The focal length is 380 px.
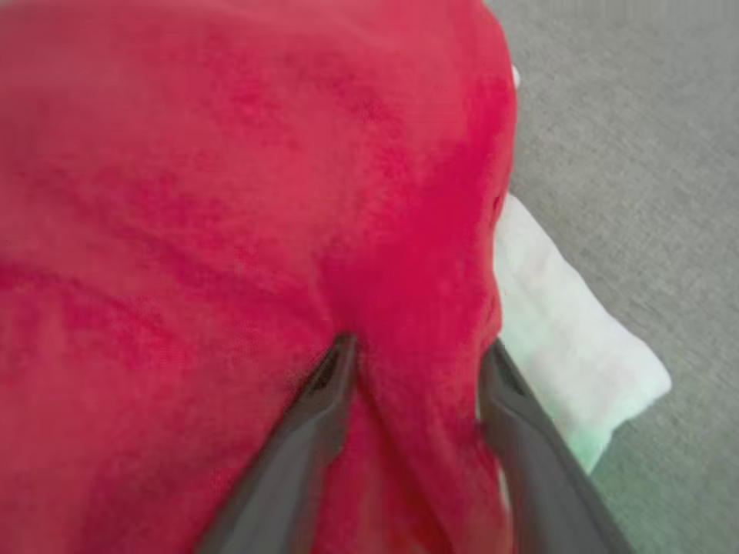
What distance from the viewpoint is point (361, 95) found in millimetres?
128

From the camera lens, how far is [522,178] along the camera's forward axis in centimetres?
13.5

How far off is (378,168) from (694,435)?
0.423ft

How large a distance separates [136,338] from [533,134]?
14.9 centimetres

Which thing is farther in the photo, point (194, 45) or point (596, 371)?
point (194, 45)

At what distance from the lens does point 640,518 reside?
10.1 cm

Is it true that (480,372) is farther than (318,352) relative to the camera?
No

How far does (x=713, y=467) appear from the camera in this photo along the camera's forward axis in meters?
0.102

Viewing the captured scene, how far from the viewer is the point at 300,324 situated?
11.8 cm

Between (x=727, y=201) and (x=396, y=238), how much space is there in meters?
0.125

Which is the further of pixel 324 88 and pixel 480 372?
pixel 324 88

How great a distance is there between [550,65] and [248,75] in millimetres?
120

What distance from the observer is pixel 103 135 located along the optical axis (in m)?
0.122

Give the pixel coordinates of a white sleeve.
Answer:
(568, 338)

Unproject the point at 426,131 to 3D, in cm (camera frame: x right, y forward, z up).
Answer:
(1.9, 12.7, 4.9)

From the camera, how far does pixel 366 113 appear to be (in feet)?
0.419

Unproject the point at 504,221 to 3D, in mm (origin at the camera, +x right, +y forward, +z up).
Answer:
(46, 127, 19)

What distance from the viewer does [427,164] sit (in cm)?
12.5
